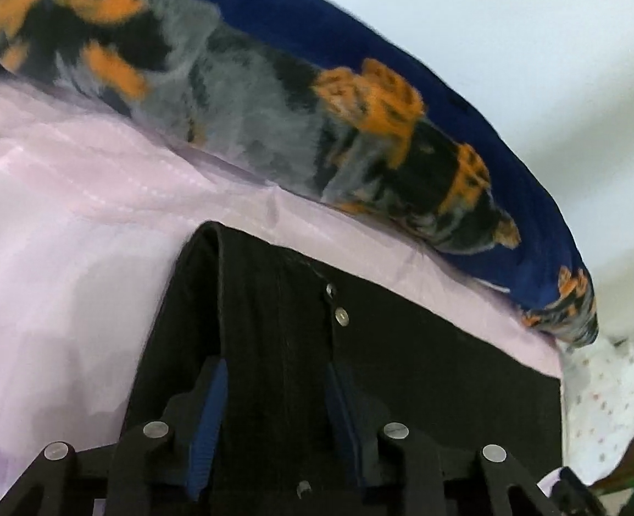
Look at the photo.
The waistband at pixel (x=273, y=301) lies at roughly 6 inches from the camera.
Measured in 3D, the distance from the surface at (x=153, y=257) to the surface at (x=478, y=233) is 10 inches.
Seen from the camera, the surface at (x=153, y=257) lies at a depth of 6 inches.
The camera's distance to the surface at (x=161, y=291) comes out to 5 inches.
In this image, the depth of the surface at (x=478, y=233) is roughly 10 inches.
Checking the surface at (x=13, y=199) against the surface at (x=98, y=91), the one with less depth is the surface at (x=13, y=199).
As far as I can tell, the surface at (x=415, y=242) is 11 inches from the camera.
